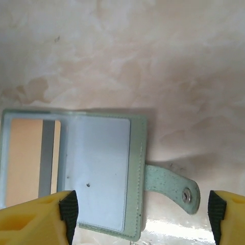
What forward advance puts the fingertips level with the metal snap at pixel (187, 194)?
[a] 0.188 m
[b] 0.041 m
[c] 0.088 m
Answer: b
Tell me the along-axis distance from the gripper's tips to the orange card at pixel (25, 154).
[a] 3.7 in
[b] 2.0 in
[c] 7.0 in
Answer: a
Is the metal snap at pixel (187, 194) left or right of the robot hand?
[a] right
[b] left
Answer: a
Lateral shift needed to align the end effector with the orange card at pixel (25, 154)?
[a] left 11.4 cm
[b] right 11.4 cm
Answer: a
